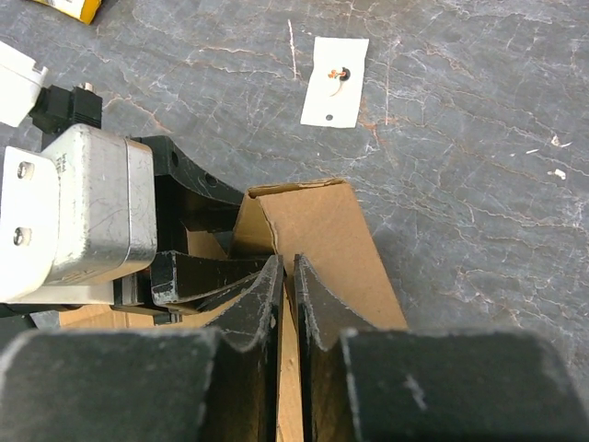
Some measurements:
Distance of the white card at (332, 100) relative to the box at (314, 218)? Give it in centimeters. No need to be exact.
16 cm
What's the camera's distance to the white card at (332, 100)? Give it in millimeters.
292 mm
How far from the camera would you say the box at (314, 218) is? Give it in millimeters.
165 mm
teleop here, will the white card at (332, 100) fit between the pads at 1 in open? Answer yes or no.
No
